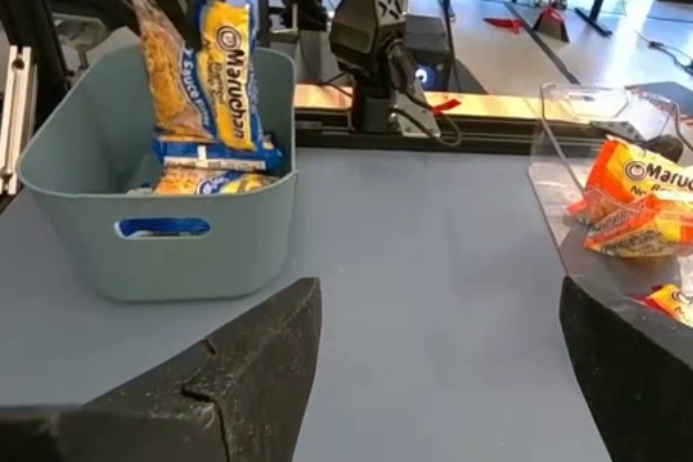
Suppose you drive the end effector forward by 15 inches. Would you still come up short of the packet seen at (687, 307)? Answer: no
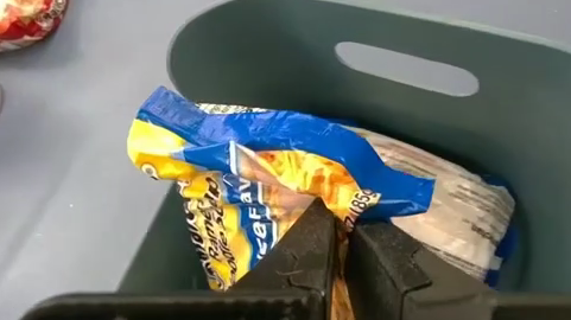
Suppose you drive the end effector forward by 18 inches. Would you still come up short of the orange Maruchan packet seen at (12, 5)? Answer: no
